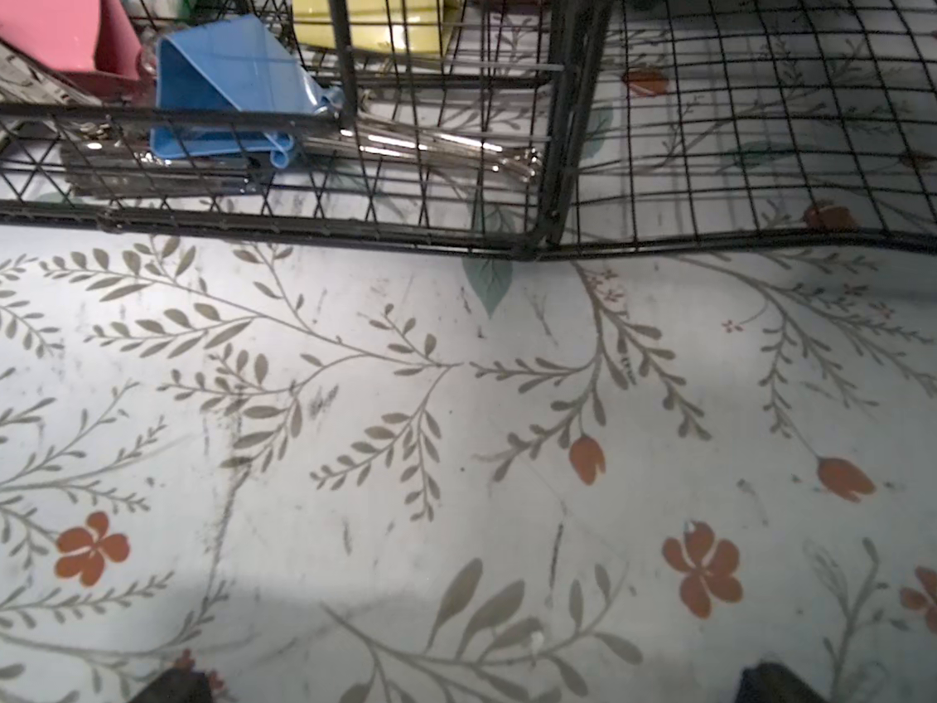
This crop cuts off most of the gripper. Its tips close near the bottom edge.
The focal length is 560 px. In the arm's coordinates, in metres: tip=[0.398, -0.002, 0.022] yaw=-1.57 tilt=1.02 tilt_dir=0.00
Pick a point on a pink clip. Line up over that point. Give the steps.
Pink clip: at (41, 20)
Spot straight below the gripper: (467, 697)
Offset right in the image ≈ -0.112 m
Offset up in the image ≈ 0.145 m
Image right, in the arm's axes = (cos(yaw), sin(yaw)) = (cos(-1.57), sin(-1.57)) = (0.001, -1.000)
Image up, in the arm's axes = (-sin(yaw), cos(yaw)) = (1.000, 0.001)
Move = offset right × image right + offset up × image up = -0.112 × (0.001, -1.000) + 0.145 × (1.000, 0.001) = (0.145, 0.112) m
New position = tip + move = (0.398, -0.002) + (0.145, 0.112) = (0.543, 0.110) m
Distance to move = √(0.145² + 0.112²) = 0.183 m
Lined up to begin with (within 0.02 m)? 0.183 ≥ 0.02, so no
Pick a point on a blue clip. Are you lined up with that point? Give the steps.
Blue clip: at (223, 87)
Spot straight below the gripper: (467, 697)
Offset right in the image ≈ -0.055 m
Offset up in the image ≈ 0.111 m
Image right, in the arm's axes = (cos(yaw), sin(yaw)) = (cos(-1.57), sin(-1.57)) = (0.001, -1.000)
Image up, in the arm's axes = (-sin(yaw), cos(yaw)) = (1.000, 0.001)
Move = offset right × image right + offset up × image up = -0.055 × (0.001, -1.000) + 0.111 × (1.000, 0.001) = (0.111, 0.055) m
New position = tip + move = (0.398, -0.002) + (0.111, 0.055) = (0.509, 0.053) m
Distance to move = √(0.111² + 0.055²) = 0.124 m
Lined up (within 0.02 m)? 0.124 ≥ 0.02, so no
